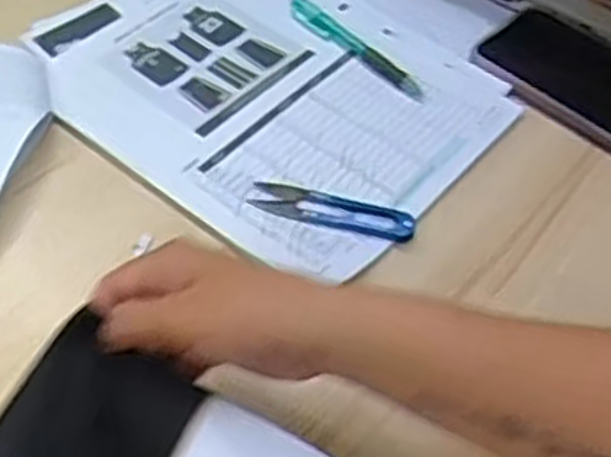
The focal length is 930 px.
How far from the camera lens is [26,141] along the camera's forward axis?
61.1 cm

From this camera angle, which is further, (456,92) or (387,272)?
(456,92)

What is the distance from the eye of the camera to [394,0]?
0.72 m

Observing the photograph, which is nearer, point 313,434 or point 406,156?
point 313,434

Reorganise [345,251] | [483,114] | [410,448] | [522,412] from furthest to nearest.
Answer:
[483,114], [345,251], [410,448], [522,412]

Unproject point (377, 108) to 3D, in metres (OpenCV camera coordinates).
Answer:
(0.049, -0.082, 0.632)

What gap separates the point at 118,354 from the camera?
440 mm

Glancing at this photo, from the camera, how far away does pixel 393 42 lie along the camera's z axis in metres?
0.67

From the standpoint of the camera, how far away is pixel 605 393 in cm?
40.5

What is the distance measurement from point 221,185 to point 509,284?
0.19 m

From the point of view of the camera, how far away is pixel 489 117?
625mm

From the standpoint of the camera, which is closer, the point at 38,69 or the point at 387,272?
the point at 387,272

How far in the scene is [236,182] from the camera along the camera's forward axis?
1.937 ft

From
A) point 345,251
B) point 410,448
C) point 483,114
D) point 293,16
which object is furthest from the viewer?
point 293,16

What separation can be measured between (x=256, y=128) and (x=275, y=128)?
0.042ft

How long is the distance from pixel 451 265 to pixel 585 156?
5.04 inches

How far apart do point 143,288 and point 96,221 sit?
0.16m

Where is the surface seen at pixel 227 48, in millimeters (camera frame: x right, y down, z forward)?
(-57, -133, 678)

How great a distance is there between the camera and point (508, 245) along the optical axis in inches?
22.68

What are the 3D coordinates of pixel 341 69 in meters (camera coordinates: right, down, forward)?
(0.025, -0.114, 0.658)

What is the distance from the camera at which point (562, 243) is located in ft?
1.90

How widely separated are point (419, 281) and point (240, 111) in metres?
0.17

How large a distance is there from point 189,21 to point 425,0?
7.34 inches
